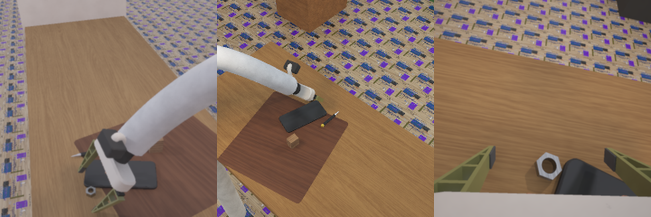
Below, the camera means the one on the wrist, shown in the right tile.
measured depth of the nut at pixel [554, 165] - 6 in
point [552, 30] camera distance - 55 in
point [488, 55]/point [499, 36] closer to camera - Point [488, 55]
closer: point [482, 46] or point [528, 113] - Point [528, 113]
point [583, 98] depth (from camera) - 8 in
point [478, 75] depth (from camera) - 7 in
